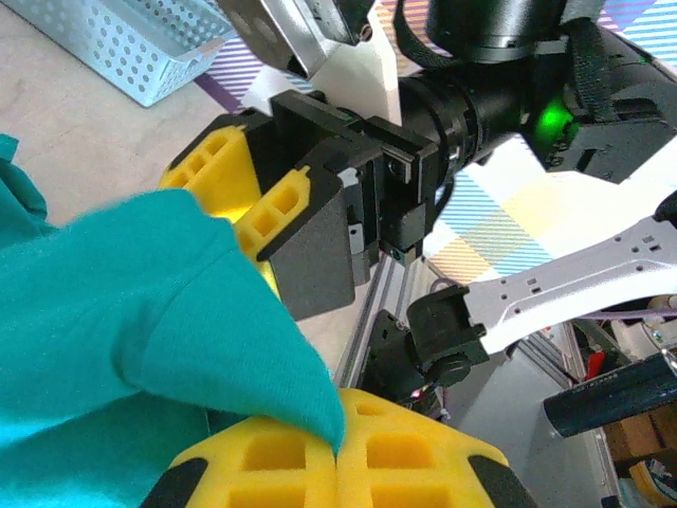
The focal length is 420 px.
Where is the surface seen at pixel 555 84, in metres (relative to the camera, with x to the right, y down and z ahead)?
(0.109, -0.083, 0.200)

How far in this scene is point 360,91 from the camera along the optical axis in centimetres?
17.0

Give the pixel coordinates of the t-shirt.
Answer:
(126,307)

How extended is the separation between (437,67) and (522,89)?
49 millimetres

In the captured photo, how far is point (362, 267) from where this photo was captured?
6.90 inches

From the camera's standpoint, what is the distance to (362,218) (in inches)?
6.31

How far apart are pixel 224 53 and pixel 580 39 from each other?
61.3 centimetres

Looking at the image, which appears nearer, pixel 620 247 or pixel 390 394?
pixel 620 247

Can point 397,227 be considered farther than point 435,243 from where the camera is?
No

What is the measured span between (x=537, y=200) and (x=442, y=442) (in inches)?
26.71

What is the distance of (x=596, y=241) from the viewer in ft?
2.202

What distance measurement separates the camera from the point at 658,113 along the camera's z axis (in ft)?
0.660

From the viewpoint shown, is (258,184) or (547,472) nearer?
(258,184)

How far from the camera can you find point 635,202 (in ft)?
2.034

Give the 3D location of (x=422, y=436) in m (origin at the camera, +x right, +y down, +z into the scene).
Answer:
(0.015, 0.031, 0.070)

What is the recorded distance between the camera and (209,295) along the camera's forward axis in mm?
90

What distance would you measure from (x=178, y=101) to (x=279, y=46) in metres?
0.491

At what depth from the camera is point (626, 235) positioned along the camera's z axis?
0.379 meters
